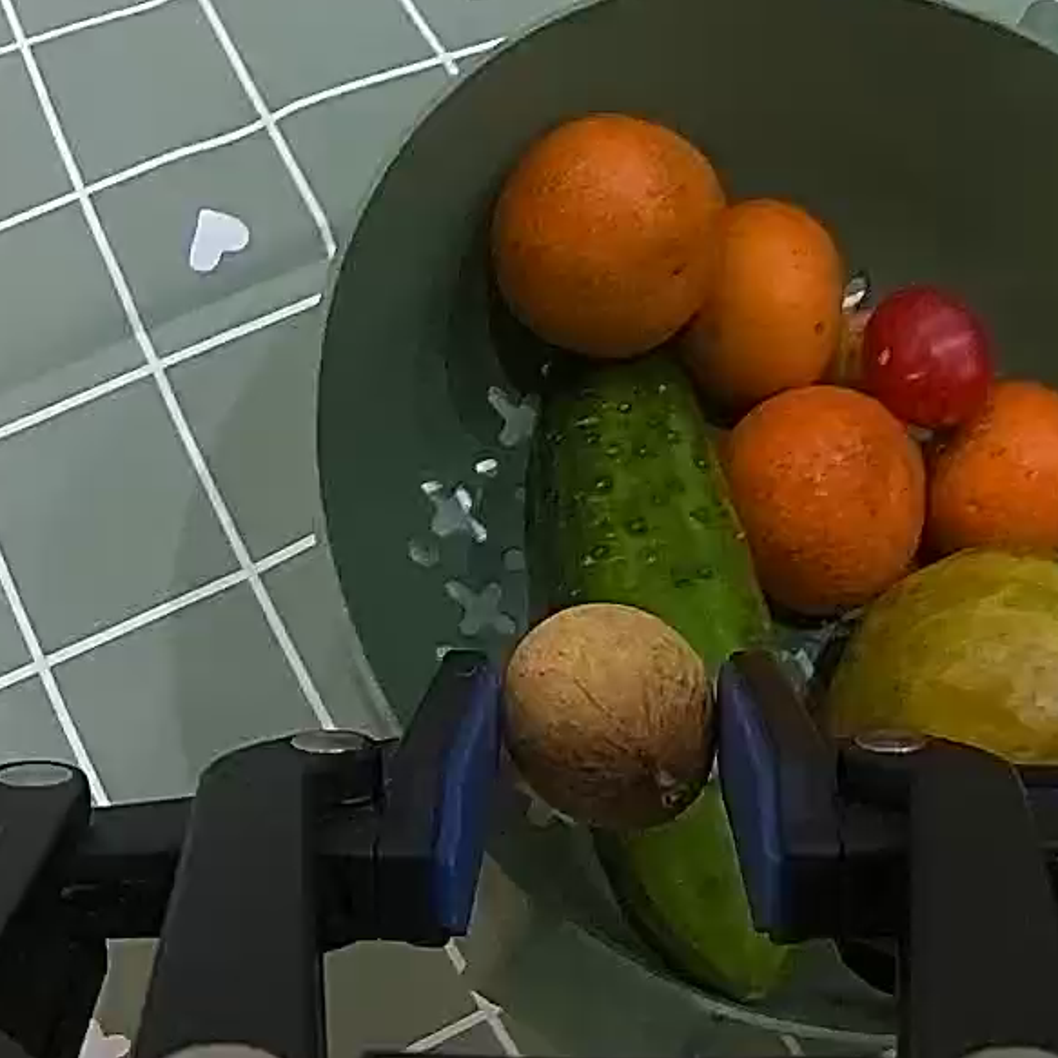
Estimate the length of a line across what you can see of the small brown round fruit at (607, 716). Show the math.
Real size ≈ 2.6 cm
Edges: (607, 605), (607, 832)
Apparent size = 832 − 605 = 227 px
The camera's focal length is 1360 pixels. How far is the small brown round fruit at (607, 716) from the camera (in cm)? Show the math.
Distance = focal length × real size / apparent size = 1360 × 2.6 / 227 = 15.6 cm
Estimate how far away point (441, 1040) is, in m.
0.231
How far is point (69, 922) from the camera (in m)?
0.085
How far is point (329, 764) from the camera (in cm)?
10.7
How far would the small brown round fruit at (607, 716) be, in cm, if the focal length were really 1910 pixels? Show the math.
Distance = focal length × real size / apparent size = 1910 × 2.6 / 227 = 21.9 cm
